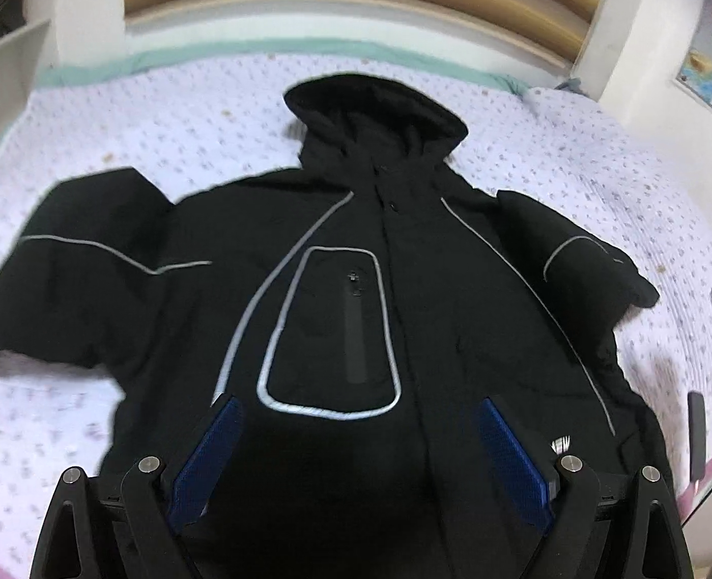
[request] Work out which of the point at (343, 124) and the point at (237, 453) is closer to the camera.
[reply] point at (237, 453)
[request] Work out which of the point at (399, 309) and the point at (459, 487) is closer to the camera.
[reply] point at (459, 487)
[request] Work out which of the point at (322, 42) and the point at (488, 492) is closer to the camera.
[reply] point at (488, 492)
[request] Estimate the camera's range to the point at (617, 218). Answer in centimeters. No need to be exact. Number only.
[reply] 51
[request] The point at (399, 309) from the point at (322, 42), distance, in centimeters? No need to be exact. Number only.
[reply] 79
